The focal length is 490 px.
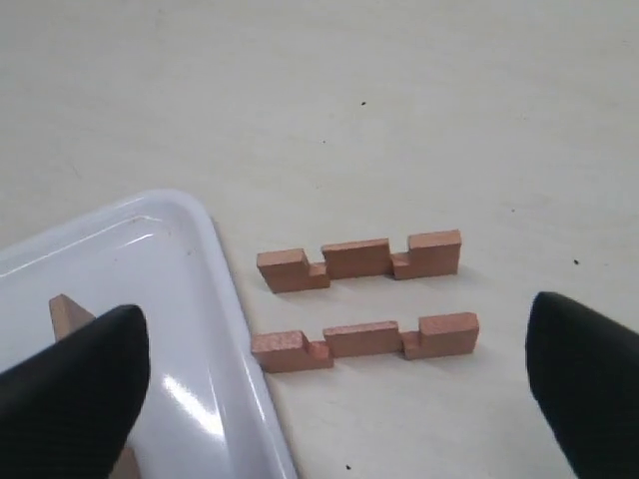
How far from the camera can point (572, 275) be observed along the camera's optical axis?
0.187 m

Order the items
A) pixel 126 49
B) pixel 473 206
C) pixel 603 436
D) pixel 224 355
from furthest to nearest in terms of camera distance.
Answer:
pixel 126 49
pixel 473 206
pixel 224 355
pixel 603 436

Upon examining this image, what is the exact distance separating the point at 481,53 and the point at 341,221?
0.127 metres

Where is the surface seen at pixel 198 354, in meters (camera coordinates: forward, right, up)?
(0.192, -0.047, -0.053)

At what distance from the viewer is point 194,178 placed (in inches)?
9.70

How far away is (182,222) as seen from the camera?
0.224 meters

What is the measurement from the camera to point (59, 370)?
7.9cm

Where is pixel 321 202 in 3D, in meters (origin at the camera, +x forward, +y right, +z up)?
(0.225, 0.002, 0.008)

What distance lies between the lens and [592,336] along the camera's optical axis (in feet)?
0.294

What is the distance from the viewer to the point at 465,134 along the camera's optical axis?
234 mm

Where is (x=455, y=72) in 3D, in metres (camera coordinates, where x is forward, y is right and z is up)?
(0.259, 0.072, 0.077)

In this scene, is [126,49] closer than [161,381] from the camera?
No

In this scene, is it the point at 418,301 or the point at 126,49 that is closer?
the point at 418,301

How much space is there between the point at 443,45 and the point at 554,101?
0.069m

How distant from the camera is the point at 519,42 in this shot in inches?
10.40

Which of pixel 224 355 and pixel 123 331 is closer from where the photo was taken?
pixel 123 331

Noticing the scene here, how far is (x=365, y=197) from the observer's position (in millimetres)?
223

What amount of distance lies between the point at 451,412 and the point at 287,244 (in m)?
0.093

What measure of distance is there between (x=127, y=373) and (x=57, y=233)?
162mm

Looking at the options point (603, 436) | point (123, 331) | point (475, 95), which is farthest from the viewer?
point (475, 95)

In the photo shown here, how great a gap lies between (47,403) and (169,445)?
117mm

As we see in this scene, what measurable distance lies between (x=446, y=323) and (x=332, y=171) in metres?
0.101

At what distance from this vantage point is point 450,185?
8.61 inches
